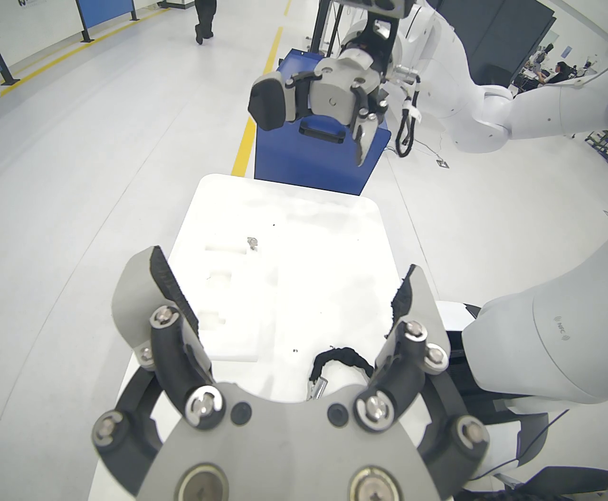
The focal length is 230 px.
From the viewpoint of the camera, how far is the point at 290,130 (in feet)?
2.283

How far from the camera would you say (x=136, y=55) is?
2606 millimetres

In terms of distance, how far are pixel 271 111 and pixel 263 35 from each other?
497.1cm

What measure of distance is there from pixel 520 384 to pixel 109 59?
4.215 metres

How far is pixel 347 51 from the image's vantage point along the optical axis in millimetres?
243

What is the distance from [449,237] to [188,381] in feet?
6.820

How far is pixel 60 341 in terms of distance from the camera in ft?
2.951

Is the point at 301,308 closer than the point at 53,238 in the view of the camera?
Yes

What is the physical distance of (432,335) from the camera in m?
0.081

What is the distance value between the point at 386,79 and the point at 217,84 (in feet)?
9.596

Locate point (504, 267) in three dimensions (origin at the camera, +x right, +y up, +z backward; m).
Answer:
(1.631, -0.096, -1.655)

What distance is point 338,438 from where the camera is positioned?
0.169ft

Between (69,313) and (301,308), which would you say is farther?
(69,313)

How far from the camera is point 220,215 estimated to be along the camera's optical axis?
643 millimetres

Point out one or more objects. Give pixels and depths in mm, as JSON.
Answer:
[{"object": "lock", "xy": [341, 355], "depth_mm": 458}]

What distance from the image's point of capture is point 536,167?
9.309 feet

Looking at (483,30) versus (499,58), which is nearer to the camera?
(483,30)

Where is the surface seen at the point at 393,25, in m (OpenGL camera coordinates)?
(0.106, 0.238, -0.217)
